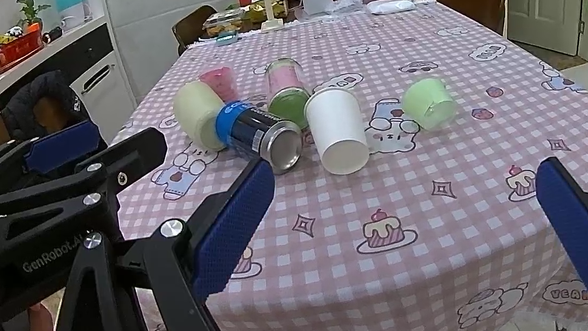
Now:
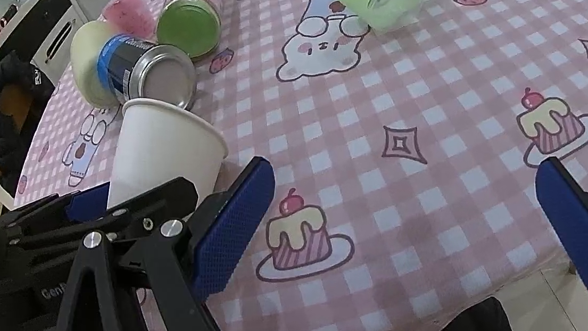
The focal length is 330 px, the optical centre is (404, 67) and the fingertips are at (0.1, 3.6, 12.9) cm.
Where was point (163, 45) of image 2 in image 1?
[287, 119]
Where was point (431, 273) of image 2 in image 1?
[459, 246]
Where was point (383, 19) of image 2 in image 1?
[430, 123]
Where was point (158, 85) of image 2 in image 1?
[279, 148]
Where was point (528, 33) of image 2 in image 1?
[516, 136]
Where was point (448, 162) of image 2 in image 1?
[468, 197]
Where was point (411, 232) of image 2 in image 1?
[448, 228]
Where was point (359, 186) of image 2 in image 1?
[419, 207]
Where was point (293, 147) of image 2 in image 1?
[377, 188]
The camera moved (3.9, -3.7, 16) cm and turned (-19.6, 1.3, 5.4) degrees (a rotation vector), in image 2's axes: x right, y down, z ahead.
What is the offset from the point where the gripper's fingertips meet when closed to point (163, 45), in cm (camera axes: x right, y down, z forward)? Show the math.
Match in image 1: (287, 119)
Lens distortion: too large to triangulate
Depth ≈ 19.8 cm
Right of the camera ≈ -18.0 cm
Down from the camera ≈ -1.7 cm
Offset = (right, down, depth) - fingertips = (-18.0, -1.7, 19.8) - (0.1, 3.6, 12.9) = (-18.1, -5.3, 6.9) cm
Between the fingers? no
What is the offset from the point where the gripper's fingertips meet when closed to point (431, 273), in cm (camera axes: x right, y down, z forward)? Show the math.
Match in image 1: (459, 246)
Lens distortion: significant, but it mostly cancels in the depth
Corrected for the turn = (459, 246) rotated by (19.6, -1.3, -5.4) degrees = (456, 114)
Parallax in y = 114 - 273 = -159 px
Pixels from centre = 114 - 67 = 47 px
Depth = (focal length × move down - pixels from centre × move ahead) / parallax = (330 × (-3.7) - 47 × 16) / (-159) = (-1221 - 752) / (-159) = -1973 / (-159) = 12.4 cm
Right of the camera ≈ 1.2 cm
Down from the camera ≈ 9.1 cm
Offset = (right, down, depth) - fingertips = (1.2, 9.1, 12.4) - (0.1, 3.6, 12.9) = (1.1, 5.5, -0.5) cm
Between the fingers? no
